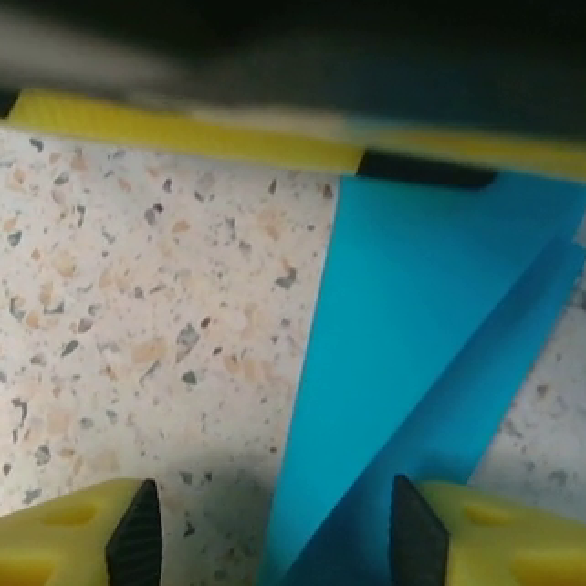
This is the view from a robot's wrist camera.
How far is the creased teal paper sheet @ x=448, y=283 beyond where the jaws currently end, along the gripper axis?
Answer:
1.6 cm or so.
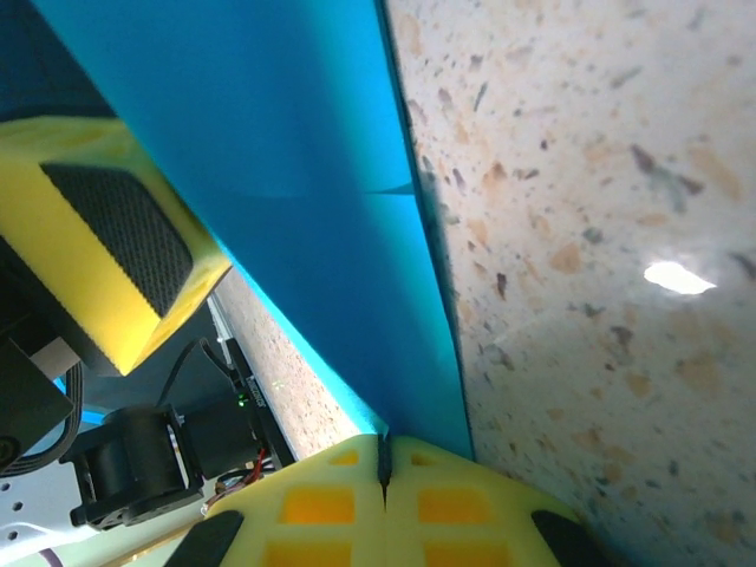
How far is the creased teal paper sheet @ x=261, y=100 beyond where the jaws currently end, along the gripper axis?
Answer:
1.7 cm or so.
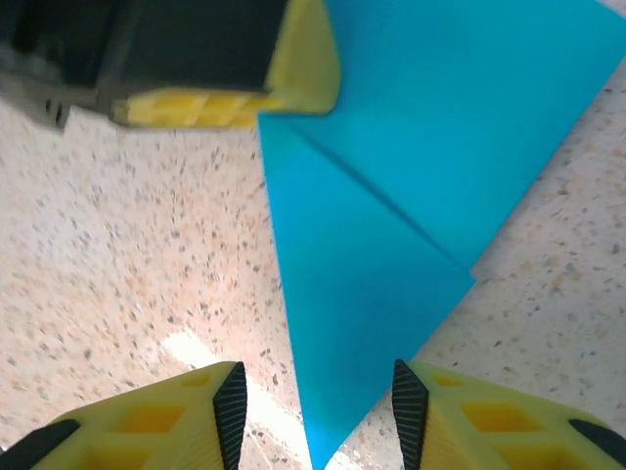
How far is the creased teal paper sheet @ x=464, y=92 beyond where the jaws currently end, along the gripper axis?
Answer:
7.5 cm or so.
